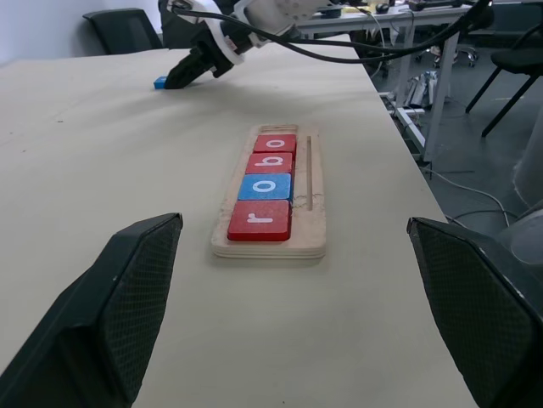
The point at x=120, y=110 — depth? In cm, please. 37.8
Estimate how far from the lens the point at x=297, y=117 is. In cm, please. 31.8
What's the camera's distance to the point at x=247, y=122? In cm, please. 31.7
Which object, the point at x=153, y=233 or the point at x=142, y=110, has more distance to the camera? point at x=142, y=110
Say which is nearer to the lens: the point at x=334, y=392 or the point at x=317, y=195. point at x=334, y=392
I need the actual distance from the point at x=317, y=195 to the point at x=297, y=117, not the on-screen one. In cm, please. 14.8
